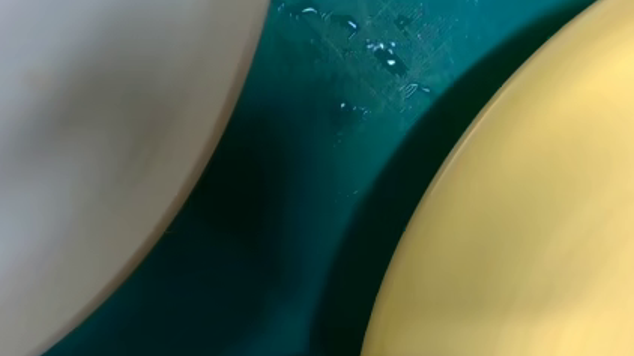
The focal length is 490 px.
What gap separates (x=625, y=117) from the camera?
0.10m

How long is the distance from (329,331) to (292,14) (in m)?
0.06

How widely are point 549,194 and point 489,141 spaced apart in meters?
0.02

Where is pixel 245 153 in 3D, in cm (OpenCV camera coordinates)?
(-1.3, -0.4, 9.6)

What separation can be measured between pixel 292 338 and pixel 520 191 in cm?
5.7

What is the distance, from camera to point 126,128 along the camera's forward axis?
8.8cm

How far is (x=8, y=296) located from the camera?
0.09 m

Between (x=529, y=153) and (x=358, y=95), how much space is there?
0.124 ft

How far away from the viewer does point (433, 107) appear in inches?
3.85

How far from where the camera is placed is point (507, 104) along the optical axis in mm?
96

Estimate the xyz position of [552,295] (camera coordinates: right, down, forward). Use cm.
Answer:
(5.4, 2.7, 10.5)

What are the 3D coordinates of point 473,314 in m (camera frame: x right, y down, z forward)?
(0.035, 0.030, 0.103)

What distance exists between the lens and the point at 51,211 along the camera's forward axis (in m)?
0.09

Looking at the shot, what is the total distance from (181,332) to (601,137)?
0.10 metres

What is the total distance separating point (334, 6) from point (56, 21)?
4.7 cm

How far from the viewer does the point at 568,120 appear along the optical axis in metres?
0.10

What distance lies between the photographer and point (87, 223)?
0.09m

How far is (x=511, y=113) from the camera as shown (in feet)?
0.32
